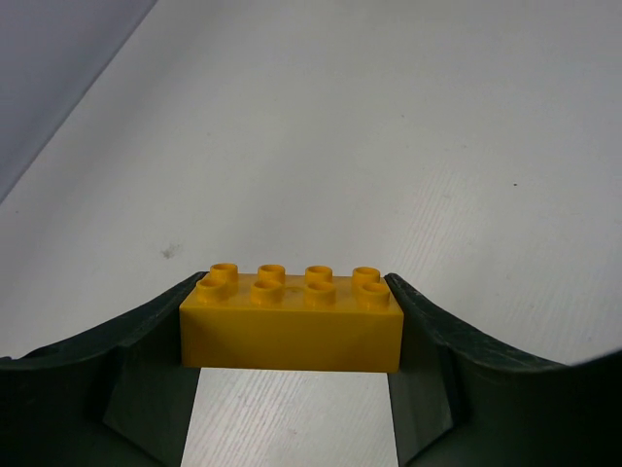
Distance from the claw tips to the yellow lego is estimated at 4.3 cm.
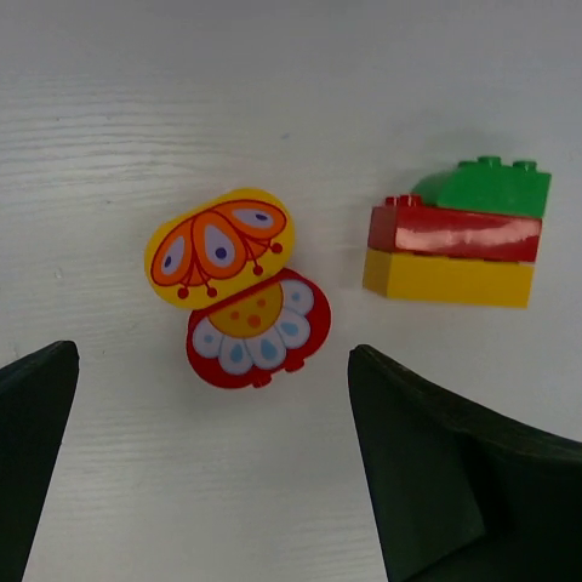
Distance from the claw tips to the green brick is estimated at 13.5 cm.
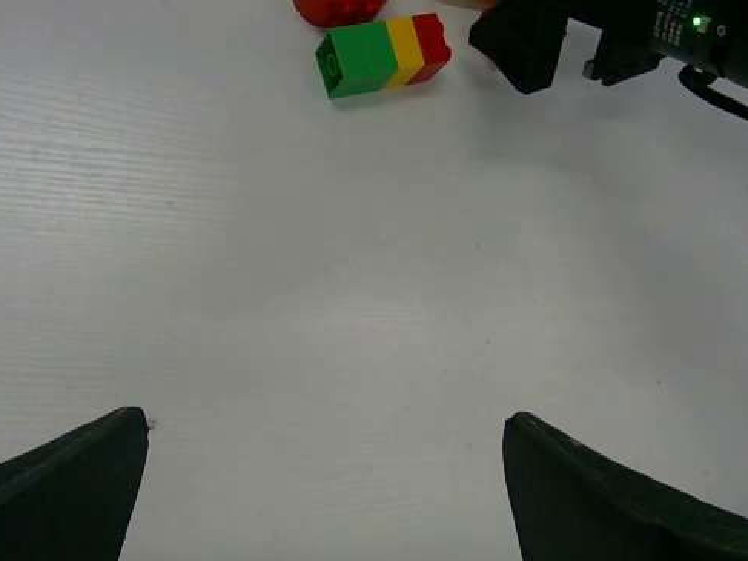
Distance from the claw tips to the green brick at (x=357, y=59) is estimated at 28.8 cm.
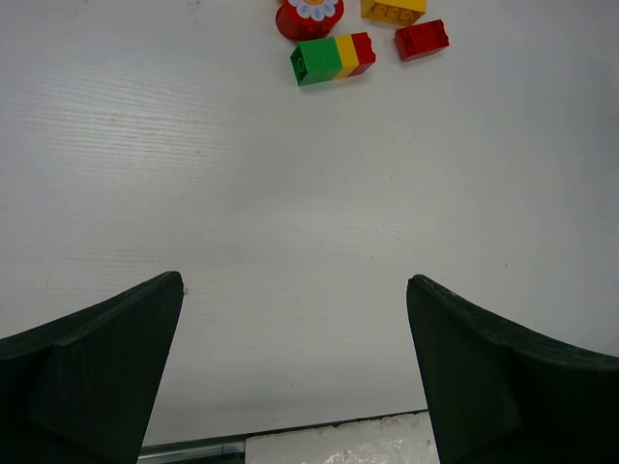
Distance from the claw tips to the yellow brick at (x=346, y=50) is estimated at 30.3 cm.
